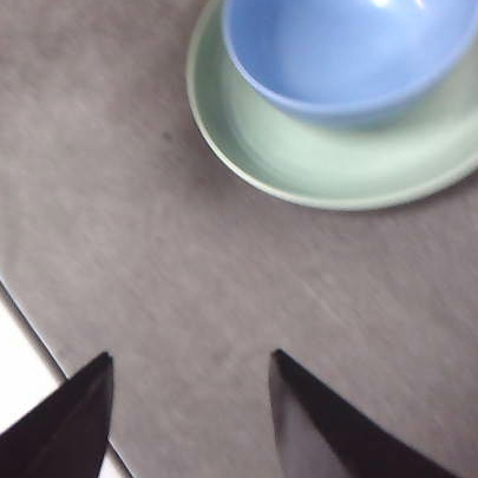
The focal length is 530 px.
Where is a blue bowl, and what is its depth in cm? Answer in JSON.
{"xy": [340, 41], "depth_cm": 33.8}
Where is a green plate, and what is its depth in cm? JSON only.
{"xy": [398, 163], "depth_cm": 30.1}
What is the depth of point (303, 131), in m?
0.333
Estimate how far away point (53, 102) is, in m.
0.405
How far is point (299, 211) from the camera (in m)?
0.322
